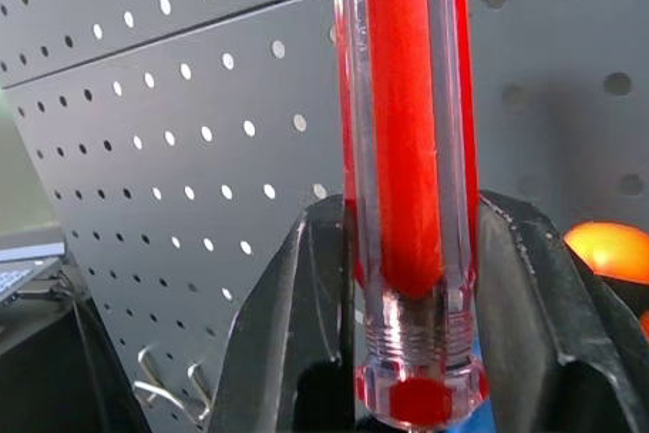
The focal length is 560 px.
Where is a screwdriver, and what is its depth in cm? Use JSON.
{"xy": [412, 195], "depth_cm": 9.2}
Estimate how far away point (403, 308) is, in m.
0.095
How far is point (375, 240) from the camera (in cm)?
9.5
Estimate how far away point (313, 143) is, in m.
0.188
